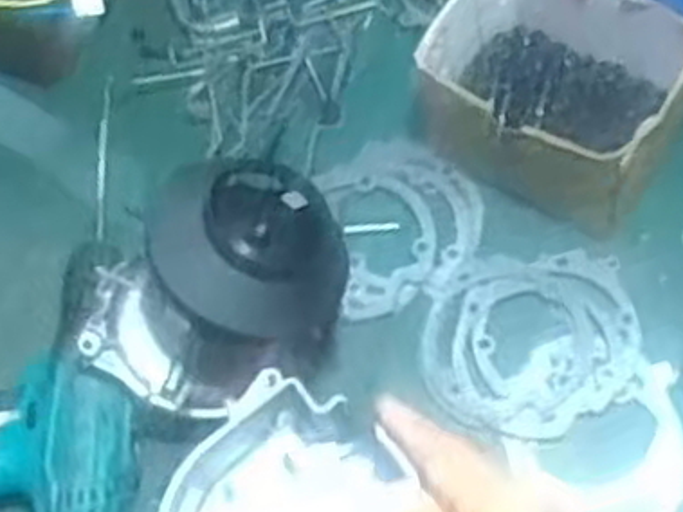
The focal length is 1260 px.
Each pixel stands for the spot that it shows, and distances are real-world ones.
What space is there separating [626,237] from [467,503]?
1.117 ft

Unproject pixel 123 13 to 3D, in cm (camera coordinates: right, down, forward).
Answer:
(-14.7, -16.4, 86.5)

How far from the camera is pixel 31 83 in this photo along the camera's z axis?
83.9cm

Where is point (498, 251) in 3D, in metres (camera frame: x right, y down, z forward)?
(0.097, -0.003, 0.770)

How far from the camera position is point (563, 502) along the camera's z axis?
2.319 ft

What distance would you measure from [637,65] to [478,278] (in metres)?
0.168

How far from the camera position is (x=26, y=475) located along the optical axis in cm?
71.1

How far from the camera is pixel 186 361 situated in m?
0.716

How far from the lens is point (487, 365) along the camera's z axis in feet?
2.427

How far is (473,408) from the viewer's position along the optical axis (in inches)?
28.66

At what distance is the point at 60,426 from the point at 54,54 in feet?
0.856

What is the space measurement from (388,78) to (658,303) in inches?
9.15

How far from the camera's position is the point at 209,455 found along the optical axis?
538mm

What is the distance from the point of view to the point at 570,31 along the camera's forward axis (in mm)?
800

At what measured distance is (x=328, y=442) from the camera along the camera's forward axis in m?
0.561

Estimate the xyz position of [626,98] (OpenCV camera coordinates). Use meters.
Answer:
(0.181, -0.100, 0.790)
